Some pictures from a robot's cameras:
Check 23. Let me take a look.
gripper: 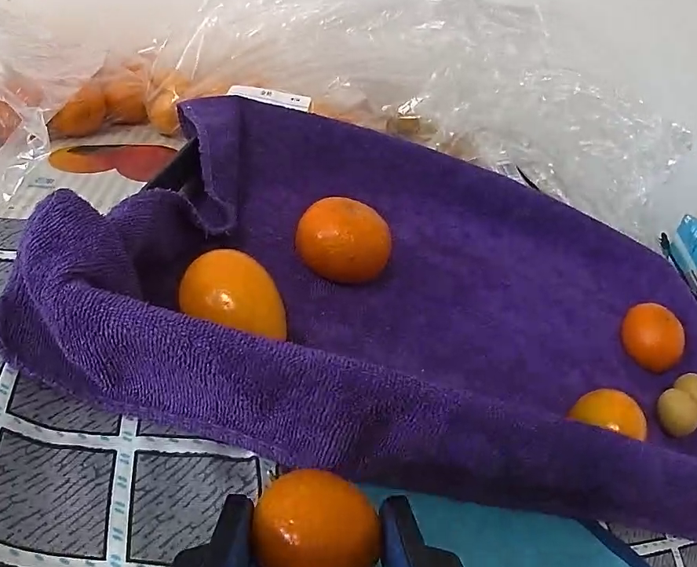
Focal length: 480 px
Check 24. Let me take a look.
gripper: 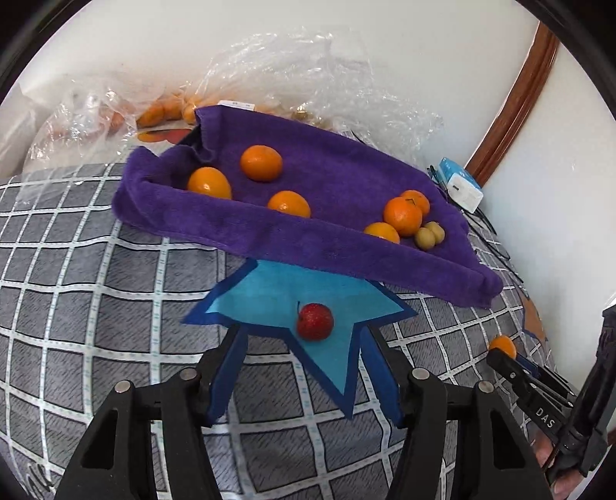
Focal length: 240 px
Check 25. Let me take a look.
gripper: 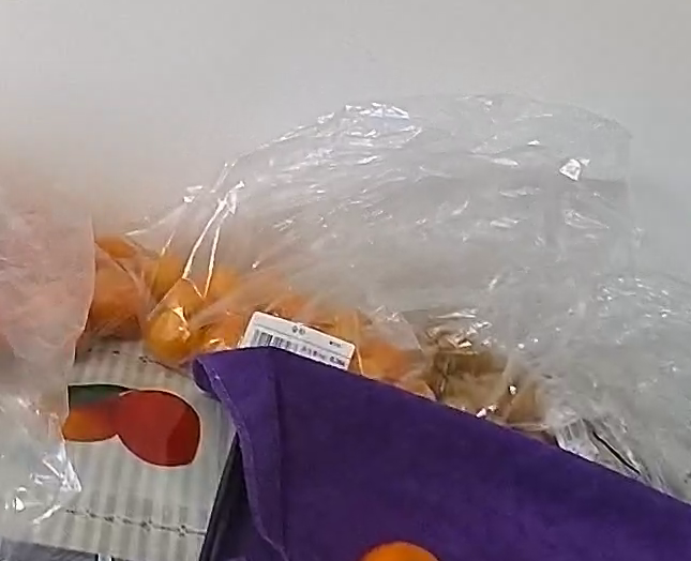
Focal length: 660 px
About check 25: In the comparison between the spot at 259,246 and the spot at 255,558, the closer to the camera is the spot at 255,558.
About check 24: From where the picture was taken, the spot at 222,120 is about 24 centimeters away.
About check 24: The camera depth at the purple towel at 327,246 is 16 centimeters.
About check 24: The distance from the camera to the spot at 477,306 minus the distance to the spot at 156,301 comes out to 10 centimeters.
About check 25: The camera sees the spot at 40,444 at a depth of 21 centimeters.
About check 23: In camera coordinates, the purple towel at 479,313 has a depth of 22 centimeters.
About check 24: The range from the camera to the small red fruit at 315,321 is 13 centimeters.
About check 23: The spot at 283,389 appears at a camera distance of 12 centimeters.
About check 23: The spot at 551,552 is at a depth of 13 centimeters.
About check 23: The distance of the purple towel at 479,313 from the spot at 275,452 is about 13 centimeters.
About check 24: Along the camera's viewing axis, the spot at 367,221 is 23 centimeters out.
